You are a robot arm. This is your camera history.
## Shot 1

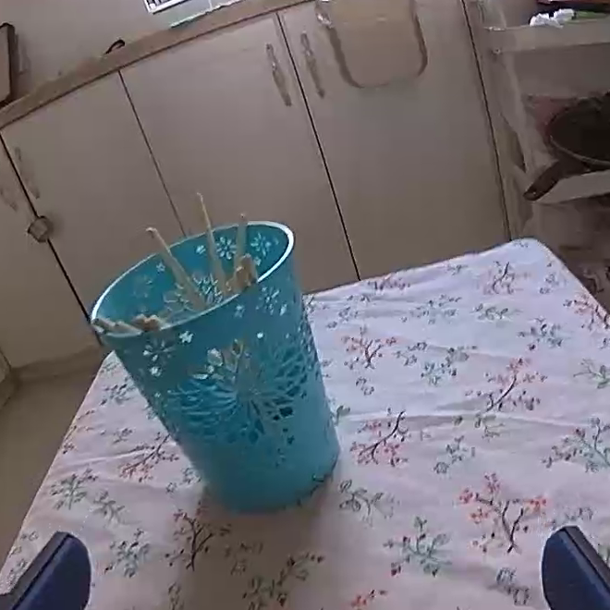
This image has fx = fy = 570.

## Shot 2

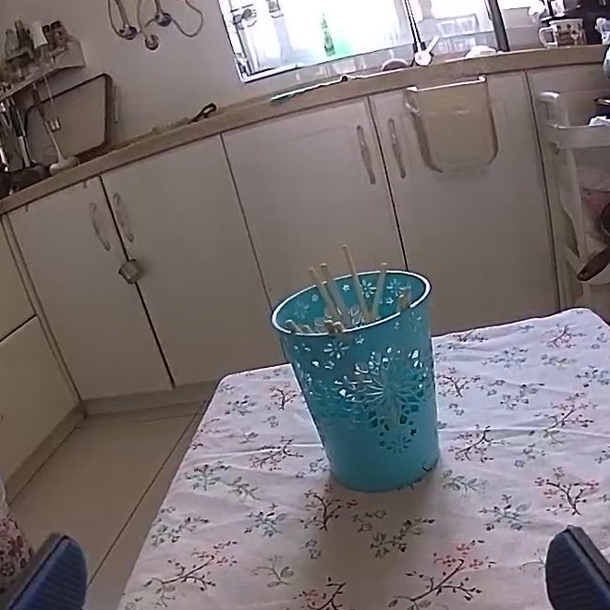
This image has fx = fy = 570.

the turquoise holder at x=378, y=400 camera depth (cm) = 43
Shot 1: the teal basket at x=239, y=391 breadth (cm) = 11
